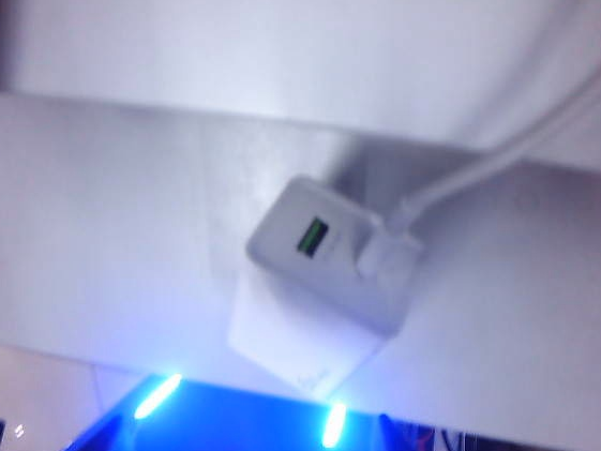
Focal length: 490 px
Question: What is the distance between the camera and point [293, 160]? Use cm. Leave out the unit.
Answer: 17.6

Question: How much distance separates the camera from point [98, 326]? Use cm. Leave out the unit.
Answer: 24.1

Question: Depth of point [540, 89] from the viewer? Use cm. Leave out the unit.
Answer: 9.3

Question: distance from camera to point [126, 77]? Use cm. Leave out the unit.
Answer: 12.0

Question: Depth estimate for point [558, 192], please. Use cm. Leave out the unit.
Answer: 15.2

Question: How far apart, point to point, are point [558, 192] and point [293, 160]? Use cm. Leave out the unit.
Answer: 8.7

Question: How far does the camera sit from point [525, 50]? Use cm. Leave out the unit.
Answer: 9.1

